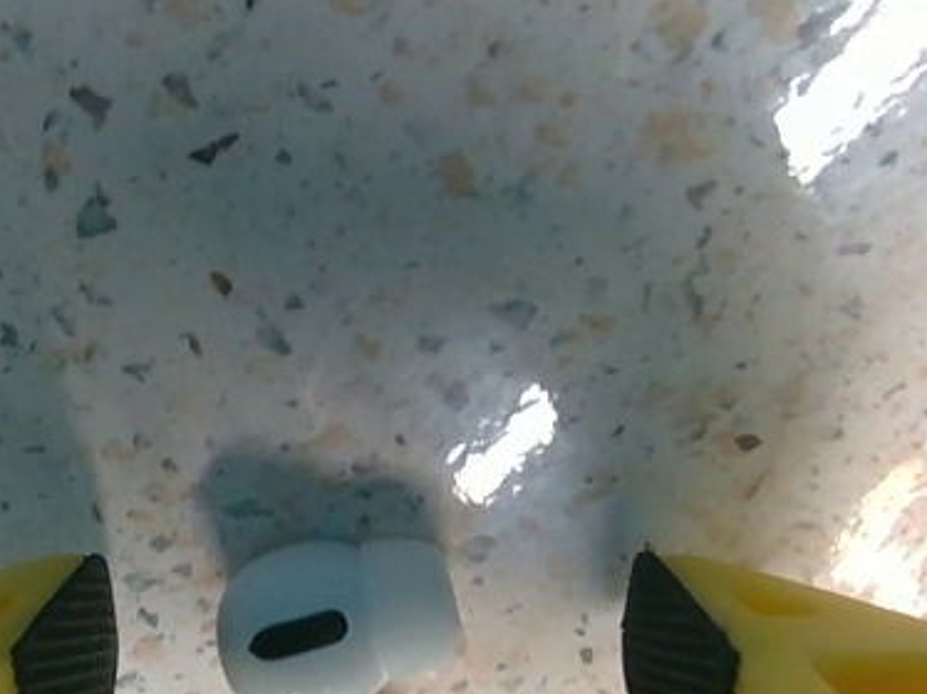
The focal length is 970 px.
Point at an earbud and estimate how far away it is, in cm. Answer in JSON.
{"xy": [323, 620], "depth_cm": 8.5}
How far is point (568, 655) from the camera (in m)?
0.100
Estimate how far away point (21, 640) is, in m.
0.072
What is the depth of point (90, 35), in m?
0.073
